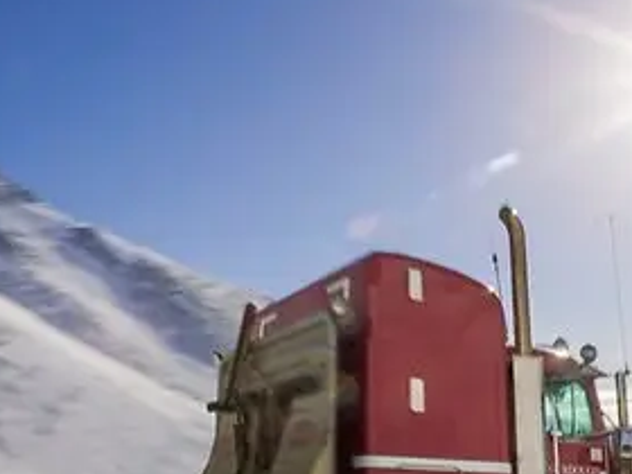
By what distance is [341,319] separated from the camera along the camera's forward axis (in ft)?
25.5

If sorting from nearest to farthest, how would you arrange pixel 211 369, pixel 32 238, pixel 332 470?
pixel 332 470
pixel 211 369
pixel 32 238

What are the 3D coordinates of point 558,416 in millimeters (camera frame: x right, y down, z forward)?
(2139, 1594, 8635)

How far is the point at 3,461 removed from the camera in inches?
1192

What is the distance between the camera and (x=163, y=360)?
5051cm

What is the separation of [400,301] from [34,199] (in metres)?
68.3

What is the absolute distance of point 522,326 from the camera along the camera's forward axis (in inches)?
314

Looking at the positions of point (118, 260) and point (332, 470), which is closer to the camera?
point (332, 470)

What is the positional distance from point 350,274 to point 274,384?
48.0 inches

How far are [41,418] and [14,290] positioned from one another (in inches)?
838

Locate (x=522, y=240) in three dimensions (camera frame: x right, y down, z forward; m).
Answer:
(1.69, 0.03, 8.01)

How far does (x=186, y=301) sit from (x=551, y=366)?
2132 inches

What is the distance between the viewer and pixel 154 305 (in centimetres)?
5972

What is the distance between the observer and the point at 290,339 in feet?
26.7

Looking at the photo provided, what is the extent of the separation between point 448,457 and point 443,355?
0.79 meters

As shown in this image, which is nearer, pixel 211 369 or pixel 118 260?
pixel 211 369

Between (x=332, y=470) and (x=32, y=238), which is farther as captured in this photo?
(x=32, y=238)

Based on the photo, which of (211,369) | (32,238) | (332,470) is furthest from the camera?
(32,238)

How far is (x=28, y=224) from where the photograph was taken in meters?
67.2

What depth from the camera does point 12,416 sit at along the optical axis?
113 feet

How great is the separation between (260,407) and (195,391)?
125 ft

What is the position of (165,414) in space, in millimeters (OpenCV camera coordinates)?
(-6049, 7115, 38453)

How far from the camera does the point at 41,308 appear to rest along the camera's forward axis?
53273 mm
